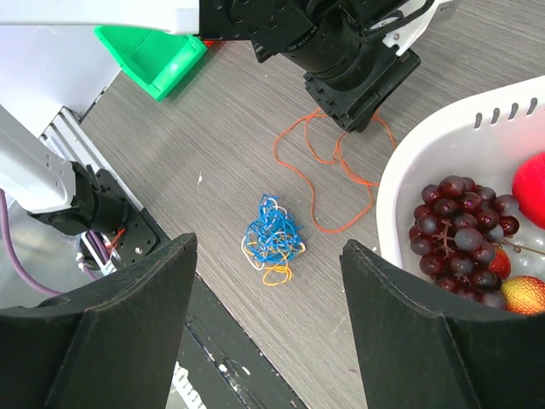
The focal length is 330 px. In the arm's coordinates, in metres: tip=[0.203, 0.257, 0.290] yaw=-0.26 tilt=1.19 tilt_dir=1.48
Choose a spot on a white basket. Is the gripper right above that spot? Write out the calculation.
White basket: pixel (479, 138)
Going straight down, the gripper lands at: (361, 280)
Error right in the image ≈ 0.121 m
Error up in the image ≈ 0.105 m
Image right, in the arm's axes = (cos(yaw), sin(yaw)) = (cos(-0.26), sin(-0.26)) = (0.966, -0.257)
Image up, in the arm's axes = (-sin(yaw), cos(yaw)) = (0.257, 0.966)
Move = error right × image right + error up × image up = 0.121 × (0.966, -0.257) + 0.105 × (0.257, 0.966) = (0.144, 0.070) m
New position = tip + move = (0.203, 0.257) + (0.144, 0.070) = (0.347, 0.327) m
Distance to move = √(0.144² + 0.070²) = 0.160 m
Lined up (within 0.02 m)? 0.160 ≥ 0.02, so no
